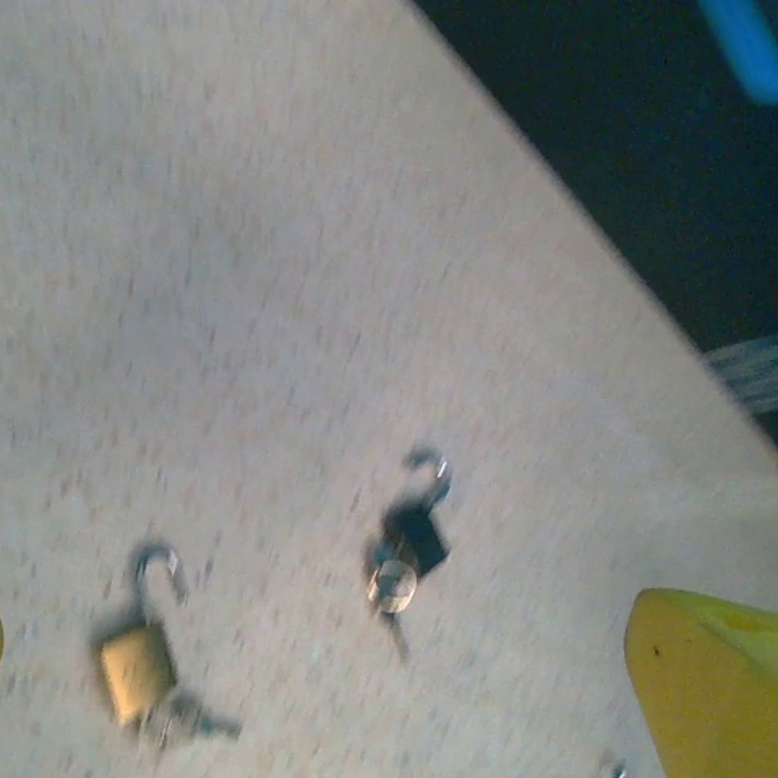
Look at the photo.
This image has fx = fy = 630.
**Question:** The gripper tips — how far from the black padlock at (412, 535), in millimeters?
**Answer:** 222

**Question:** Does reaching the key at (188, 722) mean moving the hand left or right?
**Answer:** left

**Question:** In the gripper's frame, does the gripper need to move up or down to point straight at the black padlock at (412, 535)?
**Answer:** down

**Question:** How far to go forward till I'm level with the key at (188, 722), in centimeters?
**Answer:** 7.9

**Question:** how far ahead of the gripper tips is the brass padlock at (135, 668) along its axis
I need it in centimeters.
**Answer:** 7.7

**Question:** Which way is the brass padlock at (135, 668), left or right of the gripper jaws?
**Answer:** left

